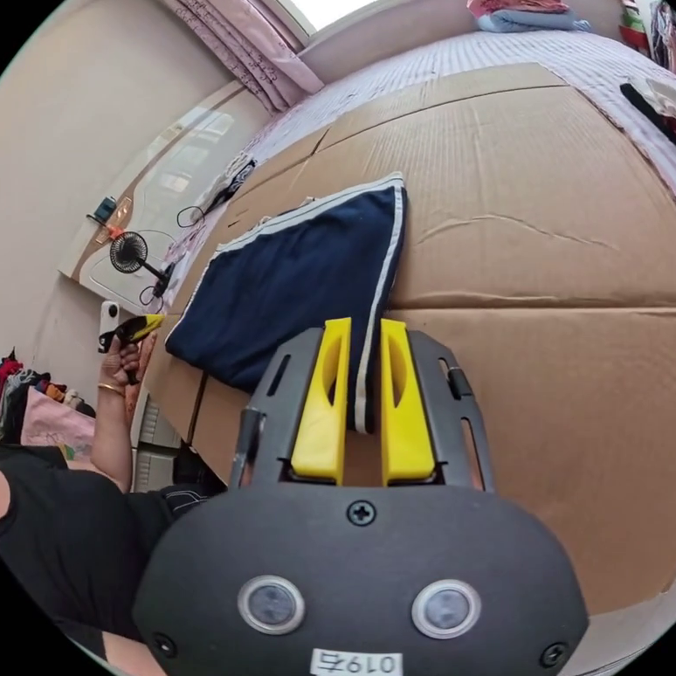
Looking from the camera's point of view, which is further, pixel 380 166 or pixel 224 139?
pixel 224 139

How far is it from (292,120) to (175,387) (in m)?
2.17

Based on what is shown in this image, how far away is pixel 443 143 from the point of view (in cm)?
37.1

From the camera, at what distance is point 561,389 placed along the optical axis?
0.16 meters

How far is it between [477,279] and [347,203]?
0.27 meters

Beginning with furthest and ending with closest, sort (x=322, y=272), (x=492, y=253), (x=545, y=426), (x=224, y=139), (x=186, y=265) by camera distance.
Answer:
1. (x=224, y=139)
2. (x=186, y=265)
3. (x=322, y=272)
4. (x=492, y=253)
5. (x=545, y=426)

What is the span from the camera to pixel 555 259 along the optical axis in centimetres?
19.4

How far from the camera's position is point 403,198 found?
1.129 ft

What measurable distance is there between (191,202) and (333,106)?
136.2 cm

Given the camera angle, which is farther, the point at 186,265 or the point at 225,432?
the point at 186,265

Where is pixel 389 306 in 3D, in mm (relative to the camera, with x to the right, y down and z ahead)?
(66, -41, 308)

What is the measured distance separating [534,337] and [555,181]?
0.804 feet

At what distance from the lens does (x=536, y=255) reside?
0.21 m

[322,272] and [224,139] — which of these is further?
[224,139]

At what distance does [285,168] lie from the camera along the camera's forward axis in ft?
2.80

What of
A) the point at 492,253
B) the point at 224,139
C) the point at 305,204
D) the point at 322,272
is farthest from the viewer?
the point at 224,139

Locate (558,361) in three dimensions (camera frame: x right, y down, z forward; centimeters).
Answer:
(20.4, 2.6, 17.0)

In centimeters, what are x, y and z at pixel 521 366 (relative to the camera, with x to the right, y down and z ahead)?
(17.4, 3.0, 19.1)

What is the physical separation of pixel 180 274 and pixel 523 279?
4.732ft

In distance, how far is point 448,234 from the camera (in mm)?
292

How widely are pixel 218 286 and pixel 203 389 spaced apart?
0.879 feet

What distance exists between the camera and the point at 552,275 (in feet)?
0.63

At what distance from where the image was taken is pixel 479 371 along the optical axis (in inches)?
8.52
